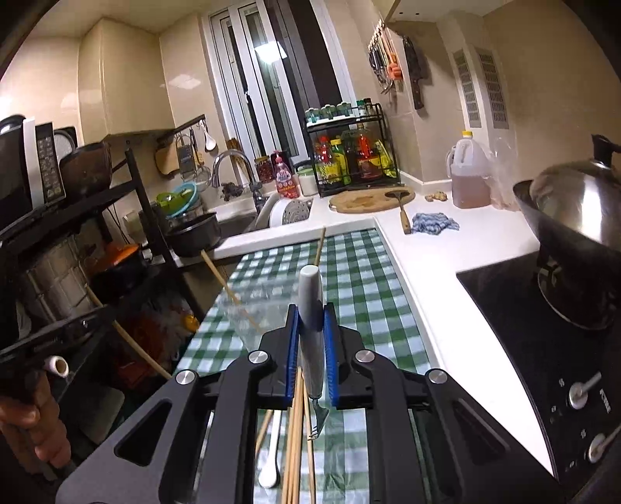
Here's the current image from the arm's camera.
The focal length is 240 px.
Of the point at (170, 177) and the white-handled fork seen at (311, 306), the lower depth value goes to the white-handled fork seen at (311, 306).
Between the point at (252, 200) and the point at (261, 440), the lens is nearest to the point at (261, 440).
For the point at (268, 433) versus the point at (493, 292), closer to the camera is the point at (268, 433).
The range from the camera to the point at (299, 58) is 41.2 in.
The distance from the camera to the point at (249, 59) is 41.9 in.
